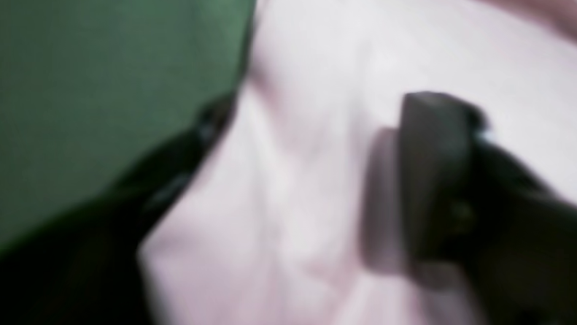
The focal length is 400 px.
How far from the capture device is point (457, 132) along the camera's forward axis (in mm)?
83

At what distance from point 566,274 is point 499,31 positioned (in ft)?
0.327

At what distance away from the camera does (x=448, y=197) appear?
8.4 centimetres

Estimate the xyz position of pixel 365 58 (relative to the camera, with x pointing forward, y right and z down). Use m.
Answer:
(0.119, 0.024, -0.032)

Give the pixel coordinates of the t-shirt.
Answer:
(324, 167)

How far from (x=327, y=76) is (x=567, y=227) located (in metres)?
0.074

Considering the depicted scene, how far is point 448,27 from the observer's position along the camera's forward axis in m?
0.129

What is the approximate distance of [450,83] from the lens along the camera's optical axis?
0.123m

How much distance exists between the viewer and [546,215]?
0.064 metres

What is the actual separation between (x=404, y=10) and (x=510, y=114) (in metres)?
0.050

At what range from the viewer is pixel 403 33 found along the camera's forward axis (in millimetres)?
126

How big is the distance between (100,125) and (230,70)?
3.8cm

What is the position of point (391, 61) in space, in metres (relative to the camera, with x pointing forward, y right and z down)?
(0.121, 0.033, -0.032)

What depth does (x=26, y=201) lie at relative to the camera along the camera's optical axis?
0.350 feet

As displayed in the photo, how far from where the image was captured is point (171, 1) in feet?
0.410

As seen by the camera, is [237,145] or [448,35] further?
[448,35]

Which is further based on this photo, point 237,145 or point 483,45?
point 483,45
